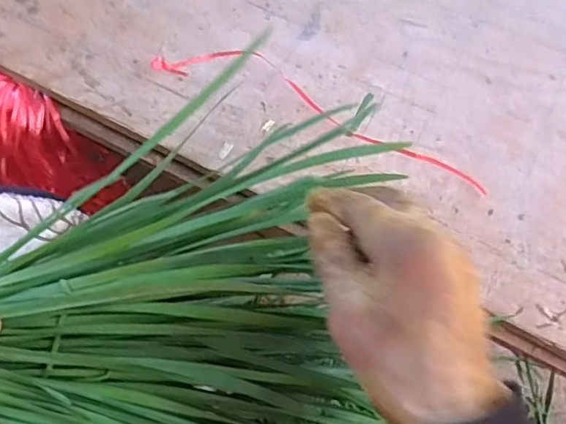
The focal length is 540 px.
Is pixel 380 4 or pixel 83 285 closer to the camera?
pixel 83 285

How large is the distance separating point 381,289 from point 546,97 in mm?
398

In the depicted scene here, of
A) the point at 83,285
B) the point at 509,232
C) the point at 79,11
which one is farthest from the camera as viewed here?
the point at 79,11

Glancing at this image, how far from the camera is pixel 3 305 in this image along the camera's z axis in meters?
0.29

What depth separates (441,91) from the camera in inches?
21.04

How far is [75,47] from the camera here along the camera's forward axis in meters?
0.51

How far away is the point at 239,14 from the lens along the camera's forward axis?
1.833 ft

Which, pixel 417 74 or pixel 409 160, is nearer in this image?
pixel 409 160

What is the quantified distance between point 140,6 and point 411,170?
0.32 m

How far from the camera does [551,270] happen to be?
0.45 metres

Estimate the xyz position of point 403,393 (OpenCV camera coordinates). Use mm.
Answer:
(48, 74, 224)

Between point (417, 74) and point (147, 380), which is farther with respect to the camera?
point (417, 74)

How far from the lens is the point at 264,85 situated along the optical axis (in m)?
0.51

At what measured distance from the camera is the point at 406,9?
23.13 inches

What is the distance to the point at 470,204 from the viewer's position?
46.9 cm

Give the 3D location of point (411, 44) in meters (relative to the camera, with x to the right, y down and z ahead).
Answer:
(0.131, -0.170, 0.564)

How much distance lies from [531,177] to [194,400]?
13.79 inches

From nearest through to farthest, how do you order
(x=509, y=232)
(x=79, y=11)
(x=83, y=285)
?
(x=83, y=285) → (x=509, y=232) → (x=79, y=11)

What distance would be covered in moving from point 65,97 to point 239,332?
0.30 metres

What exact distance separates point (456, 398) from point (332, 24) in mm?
439

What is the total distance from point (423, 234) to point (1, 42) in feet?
1.51

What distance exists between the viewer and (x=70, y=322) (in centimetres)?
29.9

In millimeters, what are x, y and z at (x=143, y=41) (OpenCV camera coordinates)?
(-137, -168, 527)
